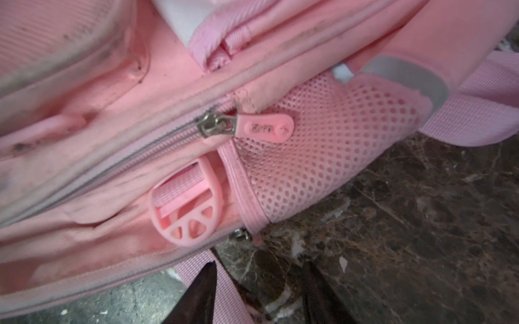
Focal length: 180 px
Operator: The pink strap near [188, 268] — how far ahead of the fingertips along the approach axis? A rough figure will do.
Robot: 18 mm
Operator: Could you tell me how far to the left or right the pink strap near [188, 268] is from the fingers? A rough figure will do.
Robot: left 44 mm
